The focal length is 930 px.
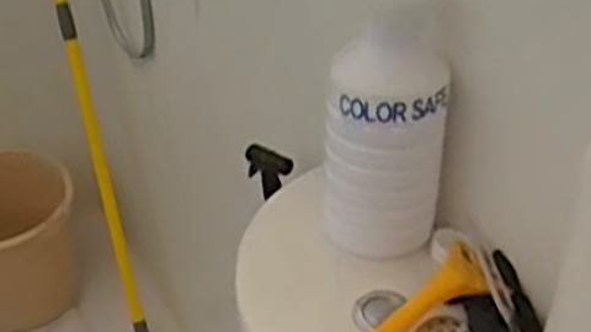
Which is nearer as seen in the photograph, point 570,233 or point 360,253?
point 570,233

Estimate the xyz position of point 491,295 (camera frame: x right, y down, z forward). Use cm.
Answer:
(15.2, 10.1, 73.2)

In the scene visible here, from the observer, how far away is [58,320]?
1787 mm

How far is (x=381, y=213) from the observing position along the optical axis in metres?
0.771

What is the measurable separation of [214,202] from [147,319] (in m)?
0.259

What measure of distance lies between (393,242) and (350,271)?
0.051 metres

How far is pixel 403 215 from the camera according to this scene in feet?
2.525

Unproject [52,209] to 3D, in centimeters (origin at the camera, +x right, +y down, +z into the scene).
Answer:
(-45.2, 8.1, 169.6)

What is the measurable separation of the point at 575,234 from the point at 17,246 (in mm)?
1233

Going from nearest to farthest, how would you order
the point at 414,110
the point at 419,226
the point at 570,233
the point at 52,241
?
1. the point at 570,233
2. the point at 414,110
3. the point at 419,226
4. the point at 52,241

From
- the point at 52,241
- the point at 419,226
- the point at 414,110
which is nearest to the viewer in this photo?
the point at 414,110

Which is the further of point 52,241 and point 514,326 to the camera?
point 52,241

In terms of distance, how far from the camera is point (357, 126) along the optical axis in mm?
721

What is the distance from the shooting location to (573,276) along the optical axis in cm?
63.4

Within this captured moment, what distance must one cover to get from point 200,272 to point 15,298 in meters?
0.353

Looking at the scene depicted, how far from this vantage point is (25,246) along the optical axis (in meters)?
1.639

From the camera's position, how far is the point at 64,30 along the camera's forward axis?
164.6 cm

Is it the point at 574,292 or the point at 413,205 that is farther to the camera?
the point at 413,205

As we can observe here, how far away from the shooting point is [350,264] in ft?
2.666

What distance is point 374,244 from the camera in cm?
79.5

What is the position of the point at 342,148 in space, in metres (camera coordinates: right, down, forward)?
(0.037, -0.014, 0.746)

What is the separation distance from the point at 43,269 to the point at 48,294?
2.93 inches

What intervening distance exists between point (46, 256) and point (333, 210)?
1009 millimetres
